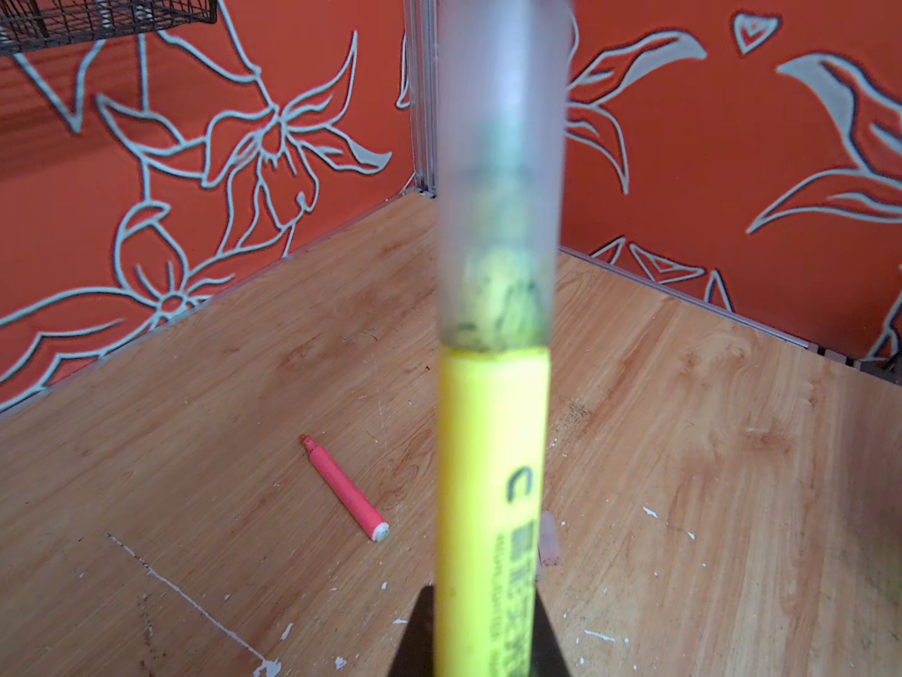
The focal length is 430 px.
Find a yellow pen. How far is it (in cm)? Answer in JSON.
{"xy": [504, 40], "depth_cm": 4.1}
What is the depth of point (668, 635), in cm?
29.4
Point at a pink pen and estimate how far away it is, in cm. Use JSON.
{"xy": [339, 482], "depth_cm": 35.2}
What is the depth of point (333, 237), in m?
0.626
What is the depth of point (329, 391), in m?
0.434
